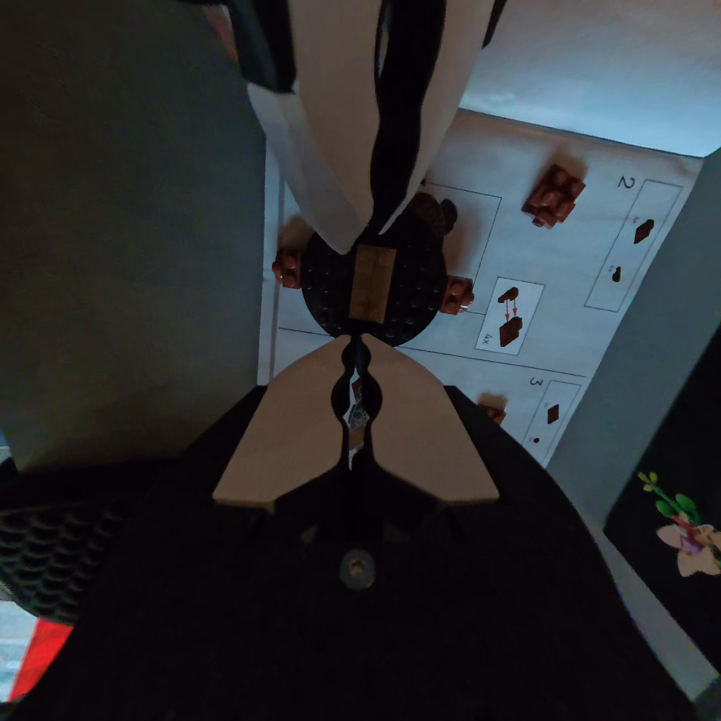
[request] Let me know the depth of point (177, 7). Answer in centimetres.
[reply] Estimated at 10.7 centimetres.
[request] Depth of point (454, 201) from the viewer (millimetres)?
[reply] Around 130 millimetres.
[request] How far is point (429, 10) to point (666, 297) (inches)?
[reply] About 6.3 inches, straight-line.
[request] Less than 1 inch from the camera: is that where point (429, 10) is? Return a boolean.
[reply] false
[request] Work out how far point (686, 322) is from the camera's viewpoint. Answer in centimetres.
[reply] It's 15.1 centimetres away.
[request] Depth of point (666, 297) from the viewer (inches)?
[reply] Its depth is about 5.8 inches.
